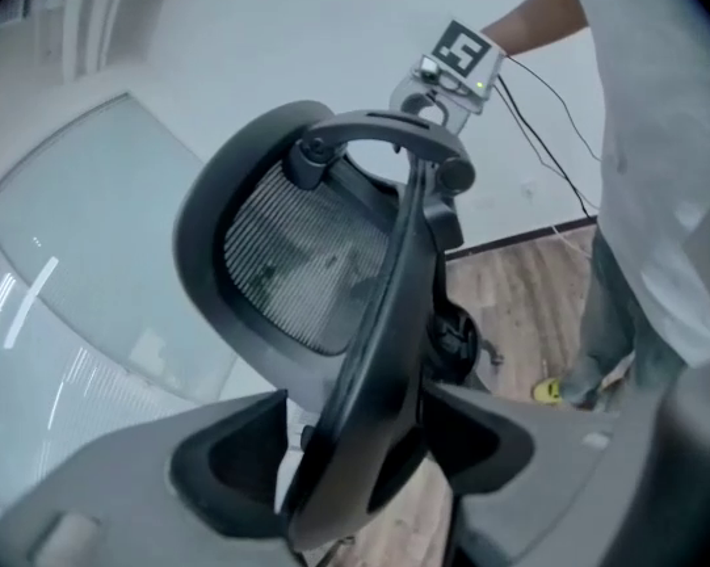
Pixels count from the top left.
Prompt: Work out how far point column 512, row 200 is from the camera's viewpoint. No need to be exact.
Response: 91 cm

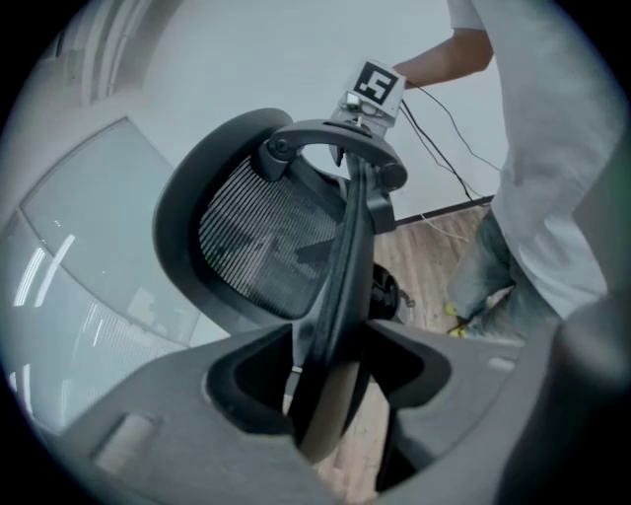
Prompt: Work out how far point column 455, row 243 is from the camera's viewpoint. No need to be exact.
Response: 89 cm

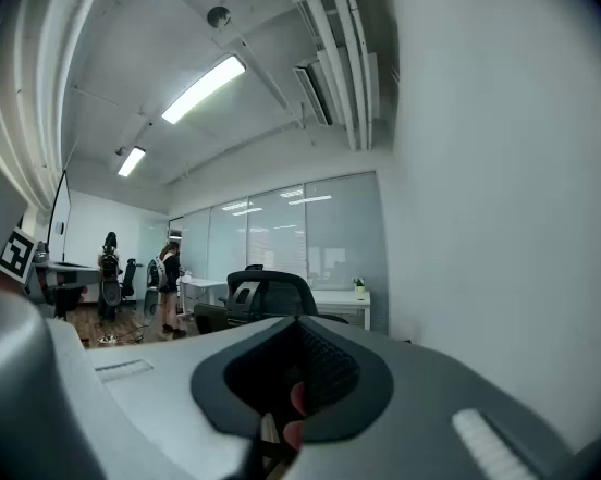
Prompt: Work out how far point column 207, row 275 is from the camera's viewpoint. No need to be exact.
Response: 306 cm

